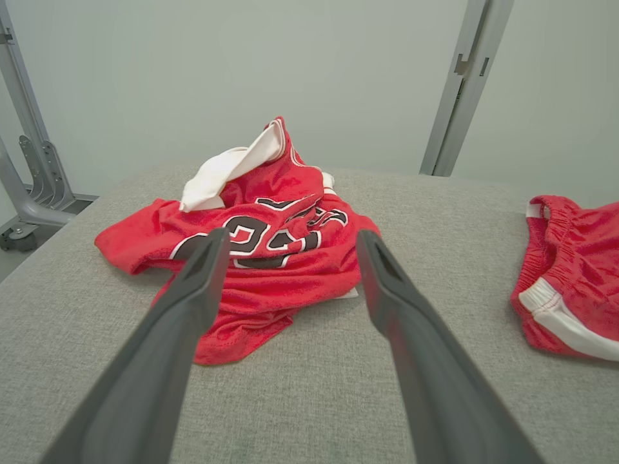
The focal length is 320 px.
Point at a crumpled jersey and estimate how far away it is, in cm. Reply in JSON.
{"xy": [257, 257], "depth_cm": 22.1}
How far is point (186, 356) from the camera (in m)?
0.072
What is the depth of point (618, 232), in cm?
28.0
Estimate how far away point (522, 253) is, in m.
0.294
